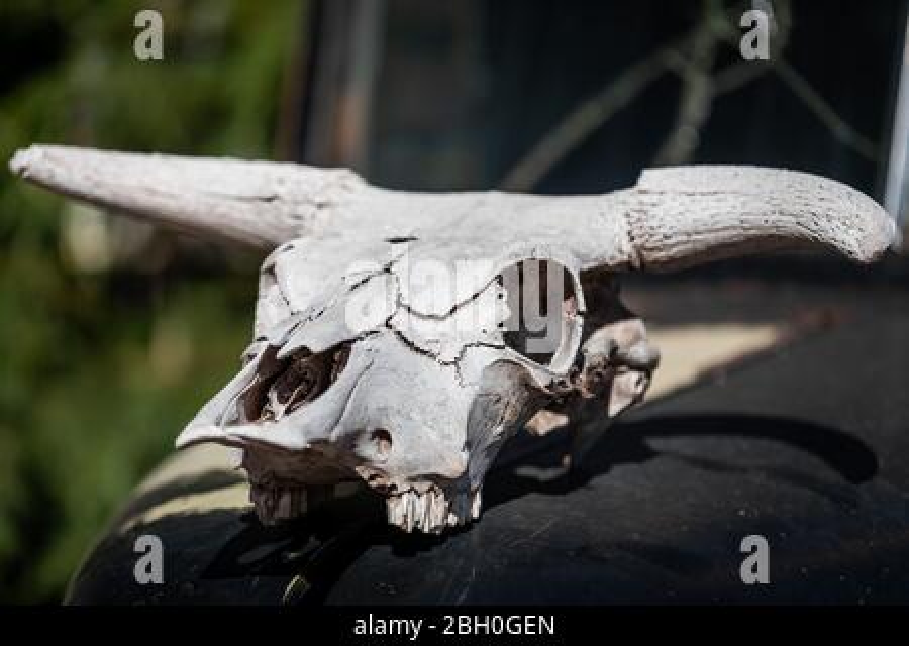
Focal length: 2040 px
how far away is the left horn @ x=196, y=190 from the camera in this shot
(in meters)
1.454m

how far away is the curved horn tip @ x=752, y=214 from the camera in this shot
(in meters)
1.309m

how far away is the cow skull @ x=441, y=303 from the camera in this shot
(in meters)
1.245m

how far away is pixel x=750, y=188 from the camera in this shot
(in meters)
1.316m

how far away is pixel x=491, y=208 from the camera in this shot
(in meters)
1.379m

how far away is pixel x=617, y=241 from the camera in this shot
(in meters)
1.345m

